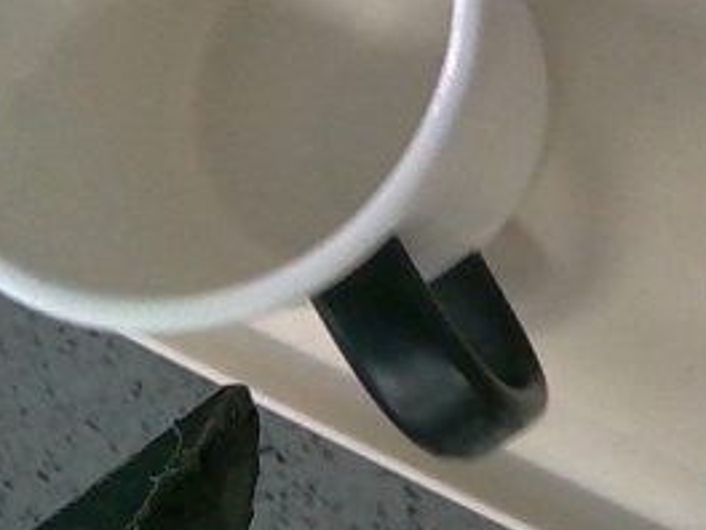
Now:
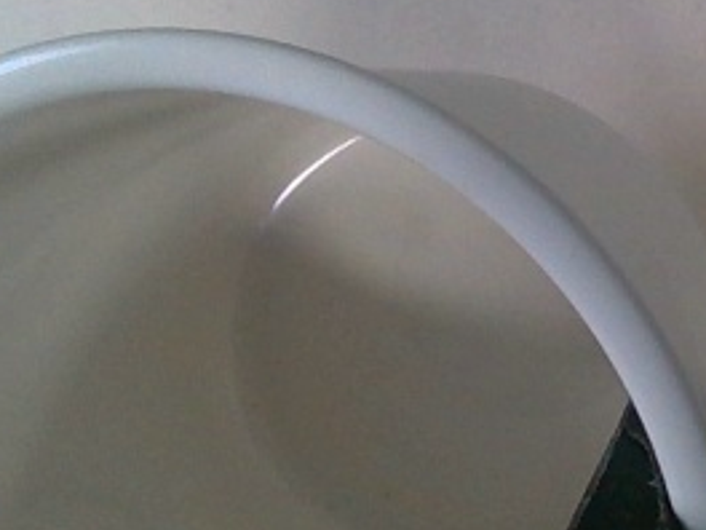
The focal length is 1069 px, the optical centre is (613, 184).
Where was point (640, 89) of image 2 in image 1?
out of view
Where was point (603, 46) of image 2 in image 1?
out of view
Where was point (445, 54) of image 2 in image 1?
out of view
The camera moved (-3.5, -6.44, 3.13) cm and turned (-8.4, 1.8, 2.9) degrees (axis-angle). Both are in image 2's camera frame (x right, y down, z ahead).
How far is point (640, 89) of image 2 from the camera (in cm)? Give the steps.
Same point in image 1: out of view, so can't triangulate
Depth: about 19.5 cm
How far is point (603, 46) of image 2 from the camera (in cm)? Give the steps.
Same point in image 1: out of view, so can't triangulate
Depth: about 19.5 cm
